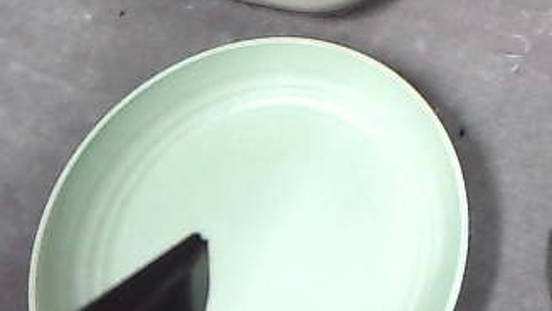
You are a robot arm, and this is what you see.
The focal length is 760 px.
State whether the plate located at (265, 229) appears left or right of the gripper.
Left for the plate.
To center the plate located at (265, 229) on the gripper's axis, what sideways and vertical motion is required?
It's 54 mm left and 128 mm down.
